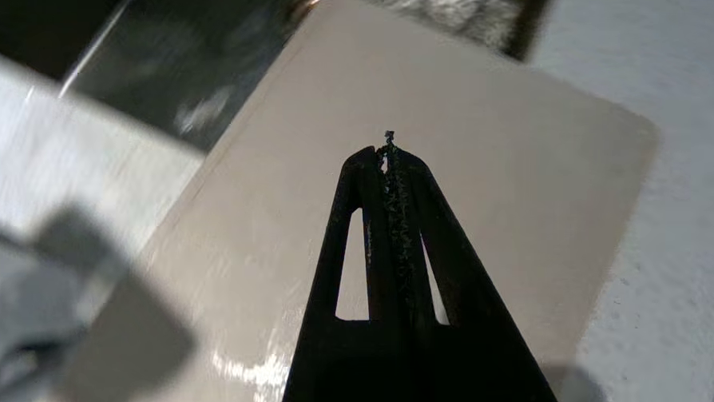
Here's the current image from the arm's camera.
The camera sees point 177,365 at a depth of 11.2 in.
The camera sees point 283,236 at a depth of 11.9 in.
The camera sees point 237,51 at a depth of 23.0 in.
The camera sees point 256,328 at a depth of 11.3 in.
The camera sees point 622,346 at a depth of 10.8 in.
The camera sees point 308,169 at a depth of 12.4 in.
